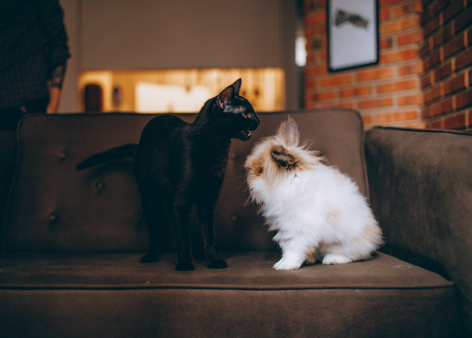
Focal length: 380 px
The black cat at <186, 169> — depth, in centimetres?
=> Somewhere near 62.9 centimetres.
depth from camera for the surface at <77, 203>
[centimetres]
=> Looks like 79.2 centimetres.
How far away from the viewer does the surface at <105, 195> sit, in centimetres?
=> I'd estimate 79.6 centimetres.
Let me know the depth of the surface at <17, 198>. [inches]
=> The depth is 31.0 inches.
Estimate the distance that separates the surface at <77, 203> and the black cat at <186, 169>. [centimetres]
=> It's about 30.4 centimetres.
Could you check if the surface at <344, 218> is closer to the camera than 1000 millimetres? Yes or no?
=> yes
